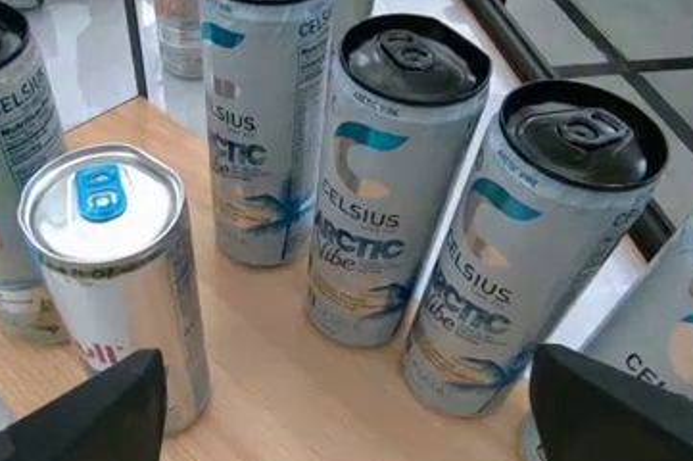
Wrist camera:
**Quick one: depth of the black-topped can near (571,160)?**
191mm

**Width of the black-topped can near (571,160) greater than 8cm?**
no

